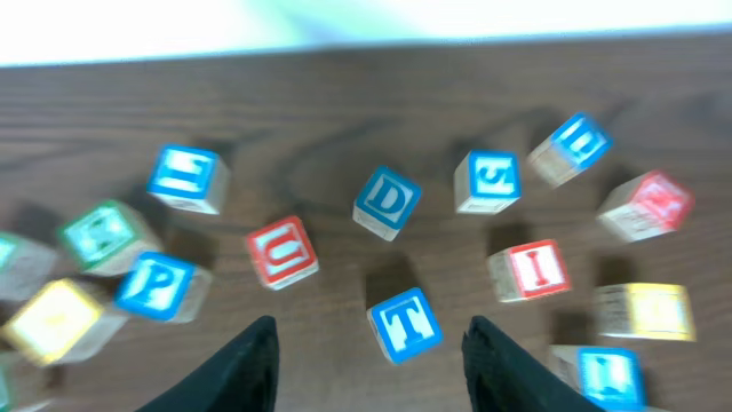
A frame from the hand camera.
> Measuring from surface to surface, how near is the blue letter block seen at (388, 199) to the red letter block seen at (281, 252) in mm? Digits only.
30
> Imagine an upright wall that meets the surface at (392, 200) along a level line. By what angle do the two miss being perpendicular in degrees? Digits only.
3
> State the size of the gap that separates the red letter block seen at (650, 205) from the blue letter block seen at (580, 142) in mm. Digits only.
25
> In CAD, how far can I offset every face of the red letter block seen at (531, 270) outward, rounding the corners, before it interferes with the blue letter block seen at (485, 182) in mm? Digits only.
24
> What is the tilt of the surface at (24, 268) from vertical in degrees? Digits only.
1
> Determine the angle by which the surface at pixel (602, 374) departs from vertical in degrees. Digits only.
85
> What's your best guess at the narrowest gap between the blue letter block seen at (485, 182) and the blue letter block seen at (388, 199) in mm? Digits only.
28
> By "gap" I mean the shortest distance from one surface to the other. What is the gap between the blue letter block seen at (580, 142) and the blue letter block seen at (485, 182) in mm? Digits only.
25
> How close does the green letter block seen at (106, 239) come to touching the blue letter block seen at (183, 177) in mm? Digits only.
14
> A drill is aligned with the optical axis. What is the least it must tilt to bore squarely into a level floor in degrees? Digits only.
17
